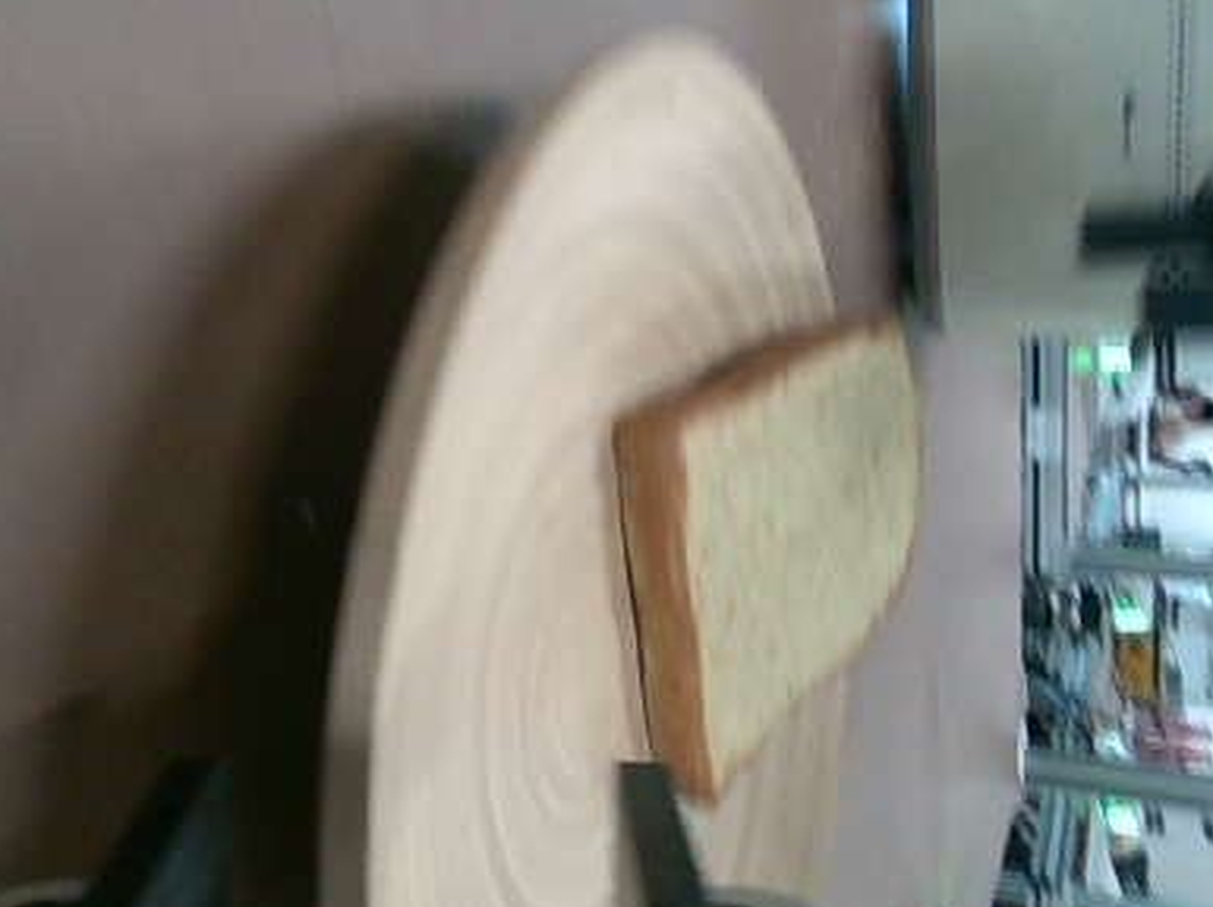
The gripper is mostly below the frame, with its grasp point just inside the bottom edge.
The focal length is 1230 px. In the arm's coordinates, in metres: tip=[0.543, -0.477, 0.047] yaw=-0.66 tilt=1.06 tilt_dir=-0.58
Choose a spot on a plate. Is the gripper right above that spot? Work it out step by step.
Plate: pixel (486, 681)
Going straight down, the gripper lands at: (129, 810)
Gap right in the image ~ 0.085 m
Gap up in the image ~ 0.003 m
Image right, in the arm's axes = (cos(yaw), sin(yaw)) = (cos(-0.66), sin(-0.66)) = (0.790, -0.613)
Image up, in the arm's axes = (-sin(yaw), cos(yaw)) = (0.613, 0.790)
Move = gap right * image right + gap up * image up = 0.085 * (0.790, -0.613) + 0.003 * (0.613, 0.790) = (0.069, -0.050) m
Target = tip + move = (0.543, -0.477) + (0.069, -0.050) = (0.612, -0.527) m
Length of the move = sqrt(0.069**2 + (-0.050)**2) = 0.085 m
Lined up (within 0.02 m)? 0.085 >= 0.02, so no
